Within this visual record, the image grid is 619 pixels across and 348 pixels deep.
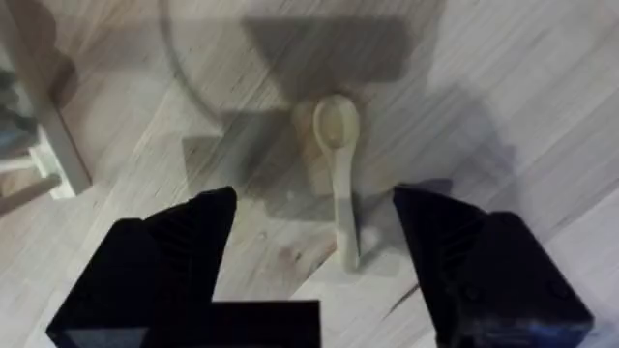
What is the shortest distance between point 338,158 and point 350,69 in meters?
0.048

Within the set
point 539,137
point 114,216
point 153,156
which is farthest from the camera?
point 114,216

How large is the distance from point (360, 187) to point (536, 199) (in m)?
0.099

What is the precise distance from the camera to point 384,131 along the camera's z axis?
0.631 ft

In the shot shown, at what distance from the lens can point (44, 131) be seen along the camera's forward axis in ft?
0.648

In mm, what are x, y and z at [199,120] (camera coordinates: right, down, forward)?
(-65, -28, 200)

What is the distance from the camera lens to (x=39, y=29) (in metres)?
0.190

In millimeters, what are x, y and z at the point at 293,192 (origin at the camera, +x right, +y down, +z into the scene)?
(-12, 14, 212)

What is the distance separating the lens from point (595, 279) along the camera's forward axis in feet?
0.705

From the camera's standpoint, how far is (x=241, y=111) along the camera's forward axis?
7.71 inches

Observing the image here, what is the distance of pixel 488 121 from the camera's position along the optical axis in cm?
18.5

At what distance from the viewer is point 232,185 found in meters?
0.214

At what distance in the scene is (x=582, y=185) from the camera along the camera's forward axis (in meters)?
0.193

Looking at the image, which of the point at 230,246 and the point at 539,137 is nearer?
the point at 539,137

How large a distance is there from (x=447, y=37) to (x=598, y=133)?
94mm

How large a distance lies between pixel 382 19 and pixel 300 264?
0.506 ft

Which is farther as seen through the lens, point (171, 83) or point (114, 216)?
point (114, 216)

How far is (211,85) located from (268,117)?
0.035 metres

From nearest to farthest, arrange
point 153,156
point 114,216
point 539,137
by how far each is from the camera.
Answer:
1. point 539,137
2. point 153,156
3. point 114,216

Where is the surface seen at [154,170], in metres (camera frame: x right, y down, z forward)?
(-0.097, 0.001, 0.216)

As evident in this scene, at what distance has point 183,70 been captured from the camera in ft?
0.624

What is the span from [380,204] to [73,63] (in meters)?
0.190

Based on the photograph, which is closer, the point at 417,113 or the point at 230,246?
the point at 417,113
